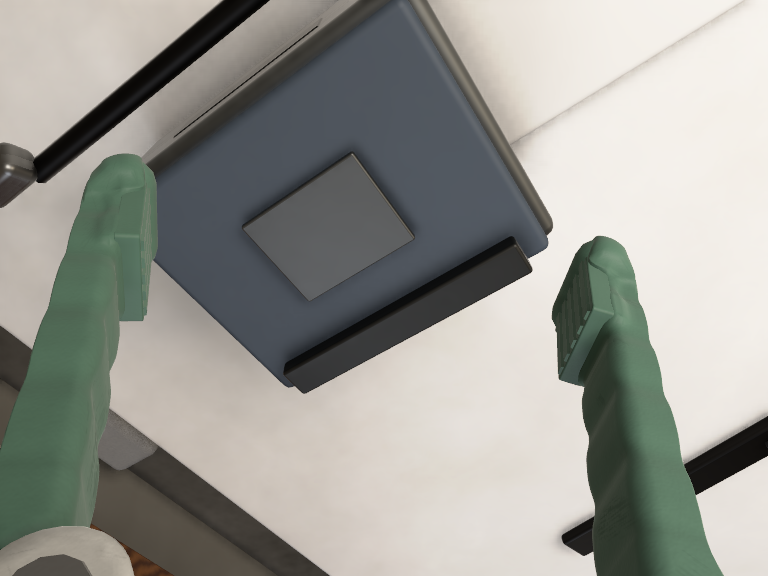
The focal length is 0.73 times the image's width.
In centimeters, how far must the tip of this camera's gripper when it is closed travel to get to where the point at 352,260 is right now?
25.0

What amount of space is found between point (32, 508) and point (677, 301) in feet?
2.261

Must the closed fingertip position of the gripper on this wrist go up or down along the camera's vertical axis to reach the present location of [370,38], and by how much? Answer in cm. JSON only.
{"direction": "up", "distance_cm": 13.9}

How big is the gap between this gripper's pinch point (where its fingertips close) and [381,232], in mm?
238

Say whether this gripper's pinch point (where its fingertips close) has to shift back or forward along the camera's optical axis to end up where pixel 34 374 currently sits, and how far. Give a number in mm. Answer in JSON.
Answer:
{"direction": "back", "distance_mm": 83}

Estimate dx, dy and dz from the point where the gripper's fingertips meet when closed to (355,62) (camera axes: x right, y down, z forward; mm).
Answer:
(-13, -127, 180)

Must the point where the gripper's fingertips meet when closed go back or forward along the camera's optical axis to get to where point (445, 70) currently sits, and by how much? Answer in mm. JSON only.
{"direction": "forward", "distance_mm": 186}

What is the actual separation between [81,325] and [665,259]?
0.629 meters

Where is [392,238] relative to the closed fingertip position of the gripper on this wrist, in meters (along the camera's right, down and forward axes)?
(0.011, -0.022, 0.239)

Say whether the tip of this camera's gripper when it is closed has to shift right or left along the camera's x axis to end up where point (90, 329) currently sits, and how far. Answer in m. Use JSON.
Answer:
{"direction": "left", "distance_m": 0.049}

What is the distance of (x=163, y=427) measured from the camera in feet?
2.449

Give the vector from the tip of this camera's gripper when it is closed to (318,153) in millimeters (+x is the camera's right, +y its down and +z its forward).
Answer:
(-40, -78, 212)

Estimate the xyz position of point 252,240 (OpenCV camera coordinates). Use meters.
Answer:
(-0.096, -0.035, 0.416)

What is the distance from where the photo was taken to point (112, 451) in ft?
5.717

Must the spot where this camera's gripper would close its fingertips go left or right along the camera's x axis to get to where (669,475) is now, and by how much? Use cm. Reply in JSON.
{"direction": "right", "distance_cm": 5.5}

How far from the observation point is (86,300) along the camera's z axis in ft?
0.365

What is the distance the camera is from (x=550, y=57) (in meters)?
0.489

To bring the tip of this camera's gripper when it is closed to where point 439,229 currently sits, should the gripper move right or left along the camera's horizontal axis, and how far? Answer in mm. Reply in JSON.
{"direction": "right", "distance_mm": 46}

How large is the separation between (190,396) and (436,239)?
44.2 cm

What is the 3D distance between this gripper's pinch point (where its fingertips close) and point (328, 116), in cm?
22.4
